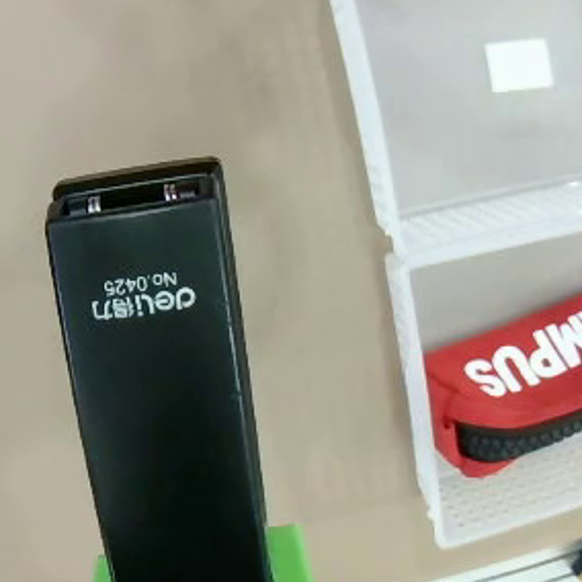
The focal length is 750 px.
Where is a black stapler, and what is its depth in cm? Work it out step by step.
Position in the image: (158, 468)
Edges: (90, 481), (258, 460)
Size in pixels = √((258 - 90)² + (481 - 460)²) = 169 px
Real size ≈ 2.7 cm
Depth = focal length × real size / size in pixels = 750 × 2.7 / 169 = 12.0 cm
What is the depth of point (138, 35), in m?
0.452
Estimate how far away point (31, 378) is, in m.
0.528
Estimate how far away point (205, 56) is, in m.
0.458
